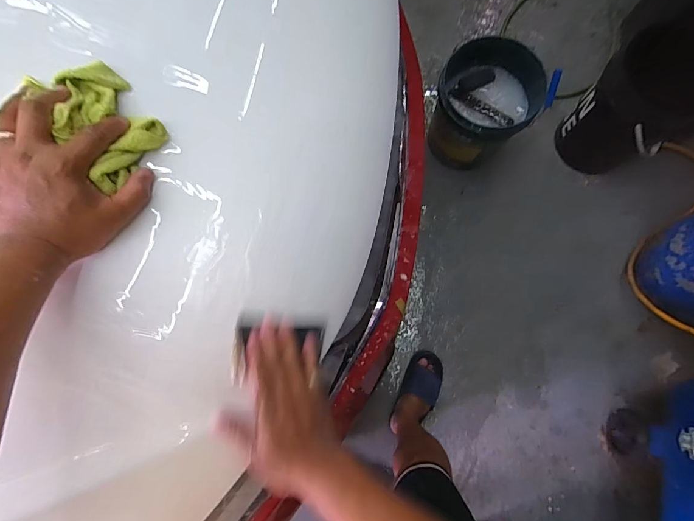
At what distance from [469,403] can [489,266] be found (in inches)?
19.94

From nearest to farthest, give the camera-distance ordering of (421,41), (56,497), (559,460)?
(56,497), (559,460), (421,41)

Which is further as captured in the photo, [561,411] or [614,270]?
[614,270]

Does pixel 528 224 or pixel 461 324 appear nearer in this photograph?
pixel 461 324

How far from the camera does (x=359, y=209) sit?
19.38 inches

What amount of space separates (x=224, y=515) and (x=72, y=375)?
1.129 ft

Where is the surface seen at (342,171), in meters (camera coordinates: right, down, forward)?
(-0.006, -0.122, 0.494)

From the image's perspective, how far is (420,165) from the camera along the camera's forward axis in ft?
2.758

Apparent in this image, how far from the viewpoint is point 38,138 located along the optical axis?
12.36 inches

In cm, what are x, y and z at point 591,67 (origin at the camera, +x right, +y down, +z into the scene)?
(103.9, -81.9, 154.0)

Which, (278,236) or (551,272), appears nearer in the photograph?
(278,236)

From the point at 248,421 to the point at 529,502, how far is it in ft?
3.927

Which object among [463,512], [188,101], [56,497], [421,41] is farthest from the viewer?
[421,41]

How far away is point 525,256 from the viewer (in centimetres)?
136.7

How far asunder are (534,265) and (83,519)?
4.633 ft

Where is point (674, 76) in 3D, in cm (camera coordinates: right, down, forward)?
(117.2, -65.5, 130.0)

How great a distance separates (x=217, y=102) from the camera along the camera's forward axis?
0.460 m

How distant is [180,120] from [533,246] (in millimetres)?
1320

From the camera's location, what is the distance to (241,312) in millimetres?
405

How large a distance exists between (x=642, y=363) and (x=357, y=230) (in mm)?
1310

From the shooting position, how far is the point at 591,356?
1229 mm

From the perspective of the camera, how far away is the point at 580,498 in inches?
44.64

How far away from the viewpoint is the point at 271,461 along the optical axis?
1.241 feet
